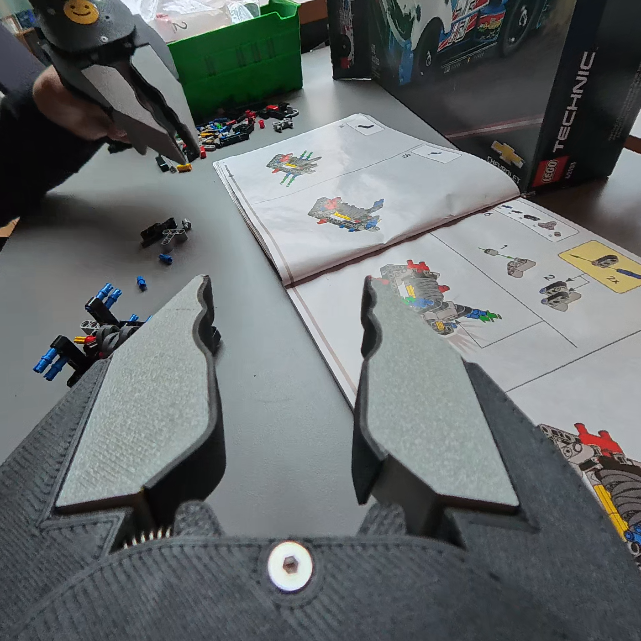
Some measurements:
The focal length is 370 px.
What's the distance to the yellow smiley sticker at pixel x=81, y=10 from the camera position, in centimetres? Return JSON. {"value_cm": 27}
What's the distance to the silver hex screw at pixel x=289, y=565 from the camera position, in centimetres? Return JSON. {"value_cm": 5}
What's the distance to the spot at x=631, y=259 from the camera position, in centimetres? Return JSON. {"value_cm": 23}
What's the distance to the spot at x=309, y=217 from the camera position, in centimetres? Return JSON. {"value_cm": 31}
